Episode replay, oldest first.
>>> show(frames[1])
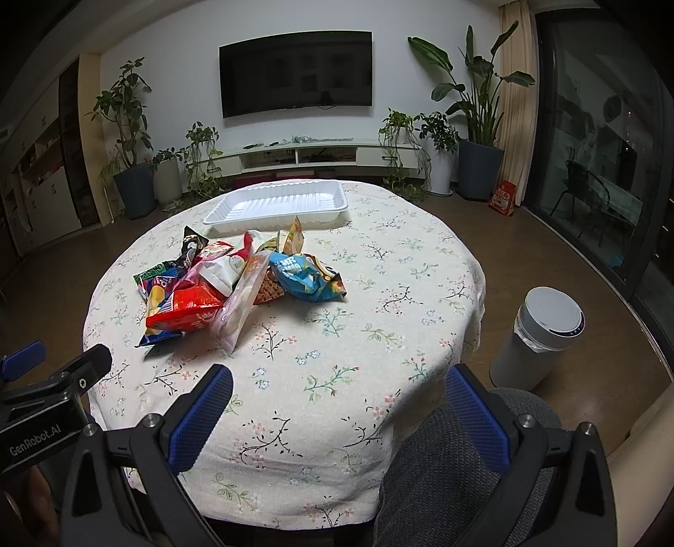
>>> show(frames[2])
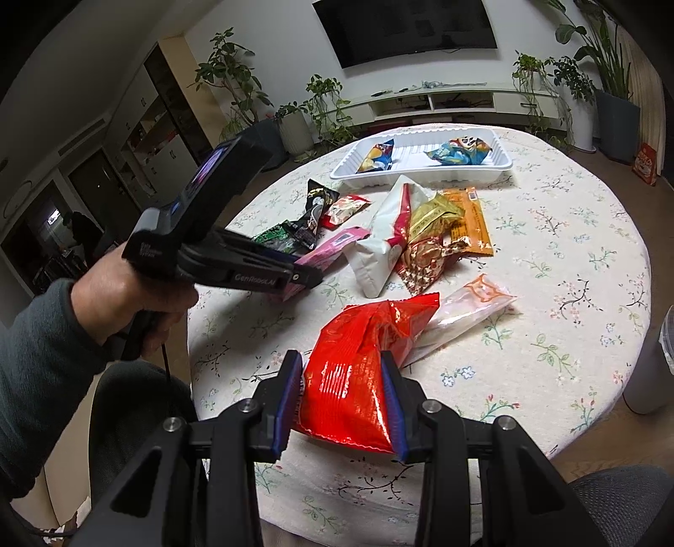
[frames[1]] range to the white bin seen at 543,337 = 47 cm
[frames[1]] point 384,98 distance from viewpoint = 174 cm
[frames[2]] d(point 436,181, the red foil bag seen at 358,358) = 30 cm
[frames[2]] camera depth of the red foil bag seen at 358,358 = 11 cm
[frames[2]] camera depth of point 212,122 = 226 cm
